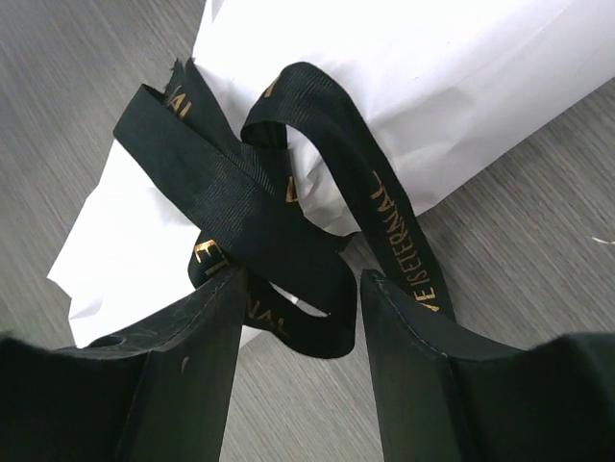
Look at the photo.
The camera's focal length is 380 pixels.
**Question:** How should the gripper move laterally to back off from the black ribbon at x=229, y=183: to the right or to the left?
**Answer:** Right

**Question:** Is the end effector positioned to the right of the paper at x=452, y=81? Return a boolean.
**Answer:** False

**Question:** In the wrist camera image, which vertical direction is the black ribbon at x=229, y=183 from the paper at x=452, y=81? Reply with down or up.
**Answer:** Down

